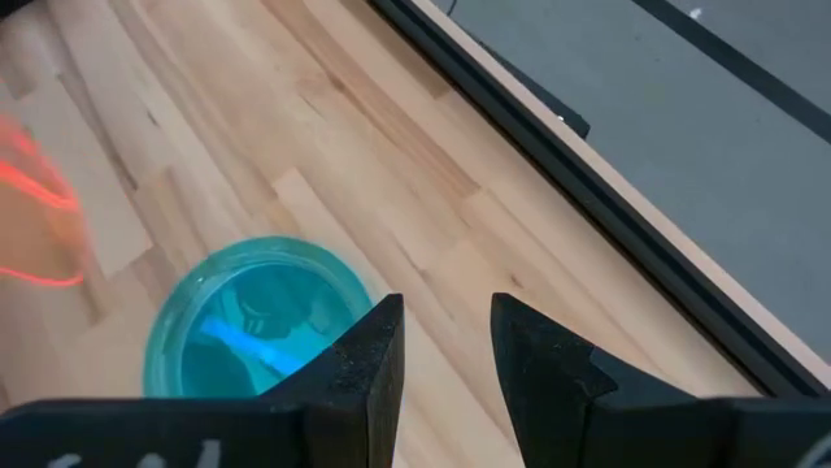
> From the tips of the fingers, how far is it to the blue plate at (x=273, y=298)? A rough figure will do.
21 cm
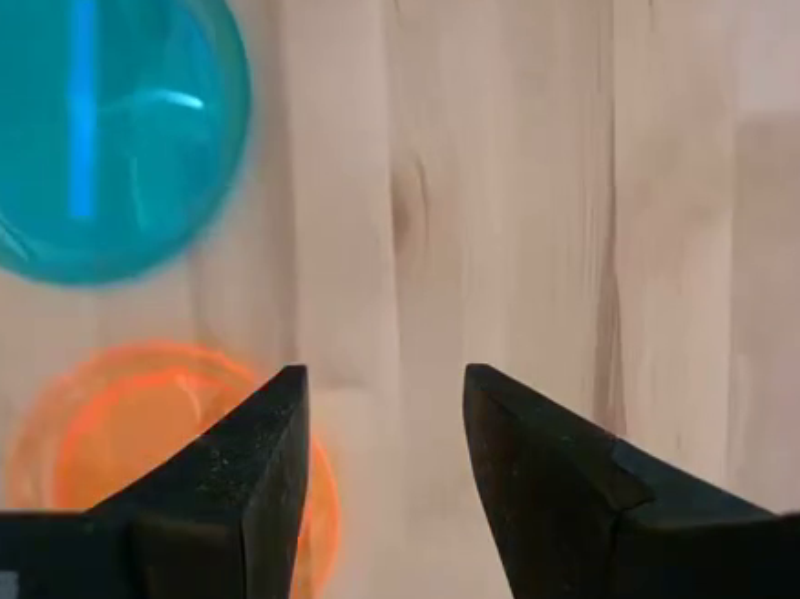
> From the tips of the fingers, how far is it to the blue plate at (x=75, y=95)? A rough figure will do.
22 cm
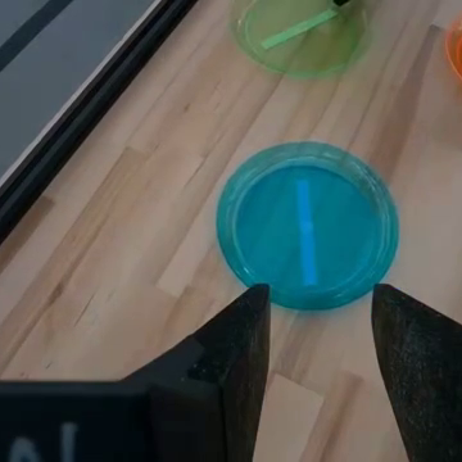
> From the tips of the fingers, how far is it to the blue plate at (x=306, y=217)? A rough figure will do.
27 cm
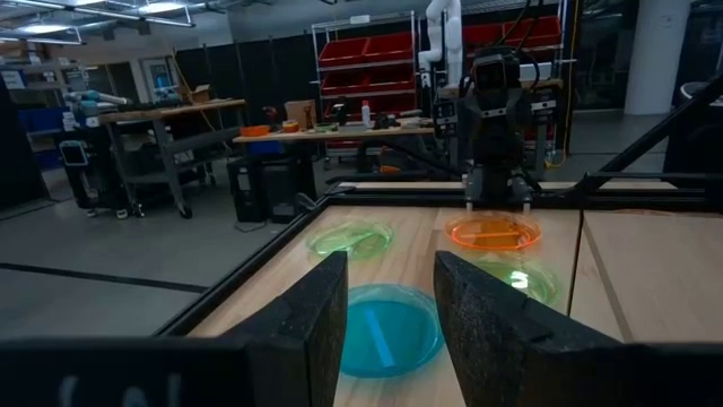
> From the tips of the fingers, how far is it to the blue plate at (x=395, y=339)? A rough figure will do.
31 cm
